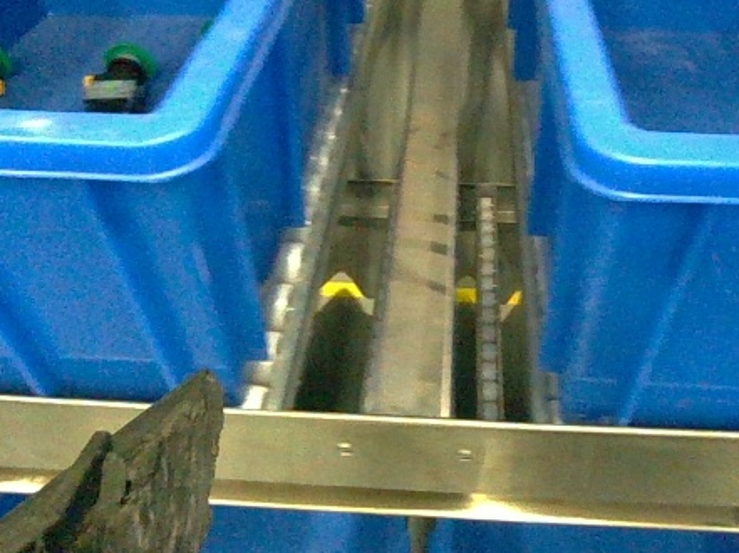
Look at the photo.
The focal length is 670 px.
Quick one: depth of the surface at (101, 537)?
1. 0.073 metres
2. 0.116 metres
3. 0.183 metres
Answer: 1.
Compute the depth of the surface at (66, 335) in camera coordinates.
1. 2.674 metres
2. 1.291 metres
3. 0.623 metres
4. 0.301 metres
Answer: 4.
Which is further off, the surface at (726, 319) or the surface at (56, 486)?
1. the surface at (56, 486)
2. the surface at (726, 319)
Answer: 2.
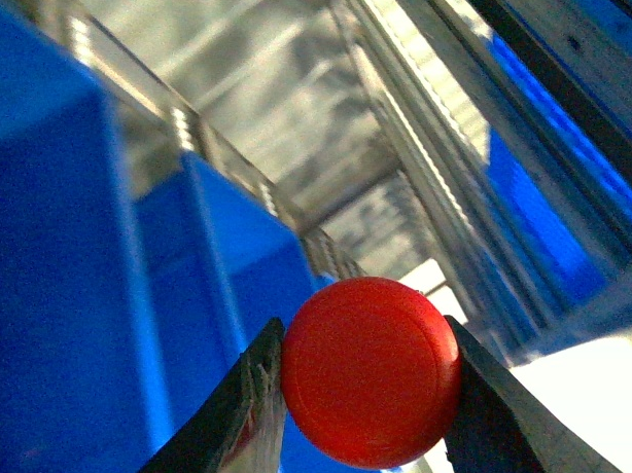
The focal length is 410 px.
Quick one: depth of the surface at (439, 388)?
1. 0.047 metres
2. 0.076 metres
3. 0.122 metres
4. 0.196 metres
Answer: 2.
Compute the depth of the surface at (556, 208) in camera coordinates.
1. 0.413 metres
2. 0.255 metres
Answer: 1.
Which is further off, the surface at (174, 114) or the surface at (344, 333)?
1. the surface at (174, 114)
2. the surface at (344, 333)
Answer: 1.
